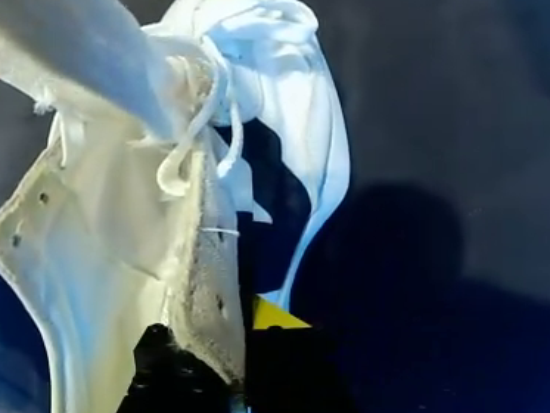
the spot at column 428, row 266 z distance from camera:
0.15 m
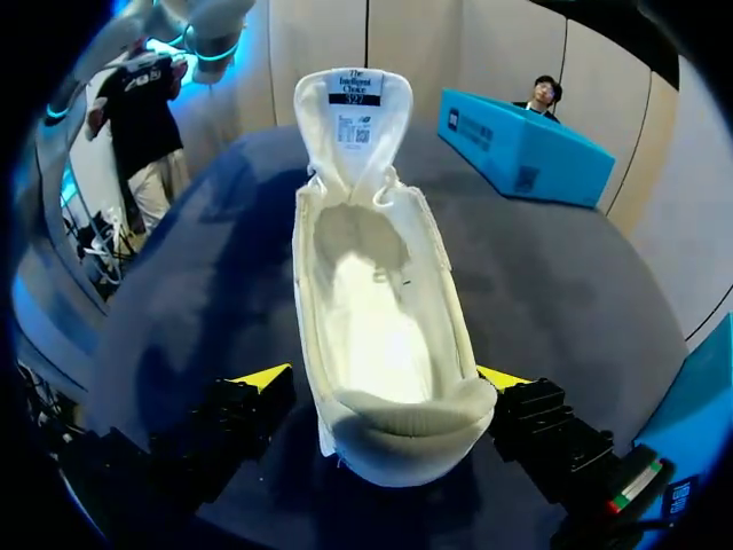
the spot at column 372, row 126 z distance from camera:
0.14 m
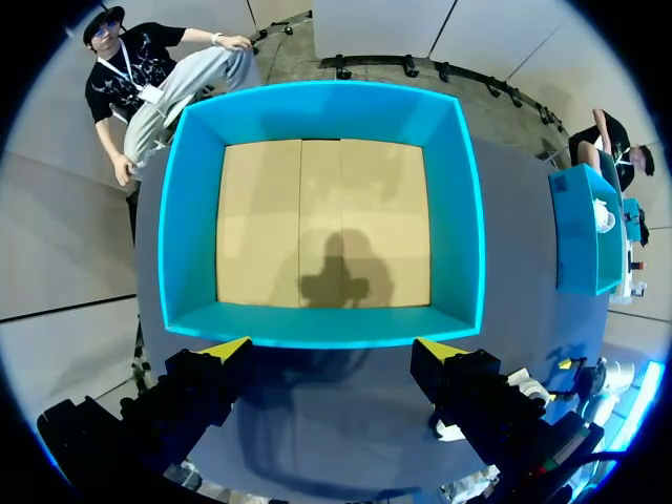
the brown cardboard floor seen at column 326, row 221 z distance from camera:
0.34 m
